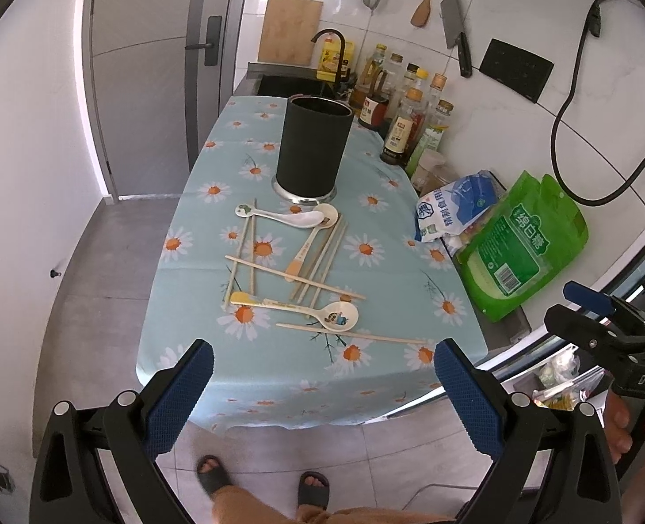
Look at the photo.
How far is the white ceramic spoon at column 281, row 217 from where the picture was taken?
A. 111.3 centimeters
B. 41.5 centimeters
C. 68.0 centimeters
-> B.
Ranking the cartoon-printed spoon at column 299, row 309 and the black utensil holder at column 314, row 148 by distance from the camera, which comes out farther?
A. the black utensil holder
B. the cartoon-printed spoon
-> A.
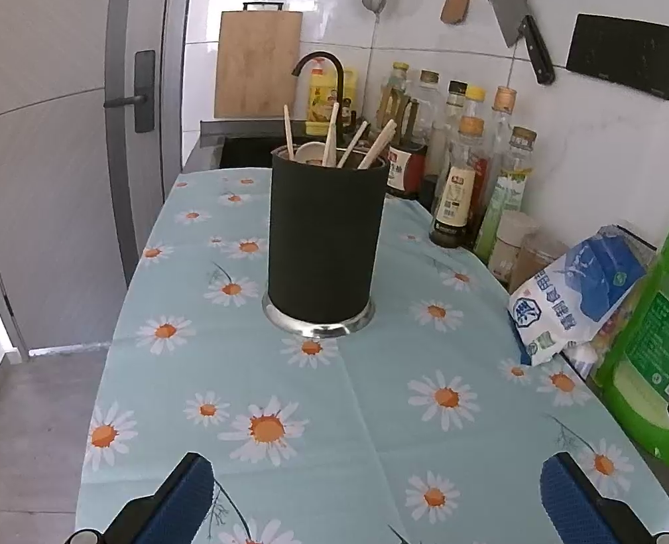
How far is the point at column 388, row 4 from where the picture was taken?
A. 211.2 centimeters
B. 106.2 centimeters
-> B.
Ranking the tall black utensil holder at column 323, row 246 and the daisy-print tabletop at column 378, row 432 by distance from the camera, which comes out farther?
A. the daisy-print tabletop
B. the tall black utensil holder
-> B.
